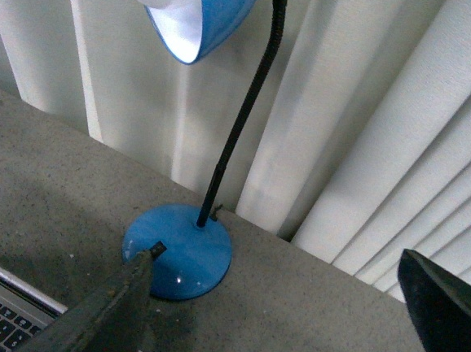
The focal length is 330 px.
Question: By how much should the gripper move forward to bring its tips level with the laptop? Measure in centimetres.
Answer: 14.1 centimeters

Question: camera view, up or down, to get the fingers pointed at the blue lamp
Answer: Up

Question: Compute the lateral displacement of the blue lamp from the center of the fingertips. Measure in centimetres.
Answer: Left 4.0 centimeters

Question: Gripper needs to go left or right to reach the laptop?
Answer: Left

Question: To line the tool tip up with the laptop, do you move up or down in the image?
Answer: Down

